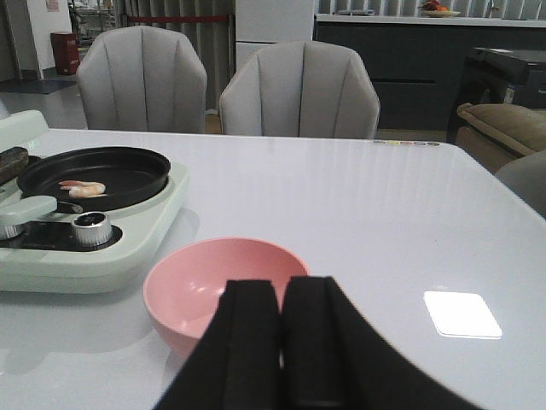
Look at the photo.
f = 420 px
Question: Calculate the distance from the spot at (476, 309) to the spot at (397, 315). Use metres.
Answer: About 0.079 metres.

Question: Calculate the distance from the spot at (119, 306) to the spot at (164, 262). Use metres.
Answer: About 0.065 metres.

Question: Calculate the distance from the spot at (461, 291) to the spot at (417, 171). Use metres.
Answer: About 0.344 metres.

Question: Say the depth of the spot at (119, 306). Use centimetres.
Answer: About 39.3 centimetres.

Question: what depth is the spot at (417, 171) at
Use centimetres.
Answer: About 73.8 centimetres.

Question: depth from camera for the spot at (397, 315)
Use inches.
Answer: About 15.5 inches.

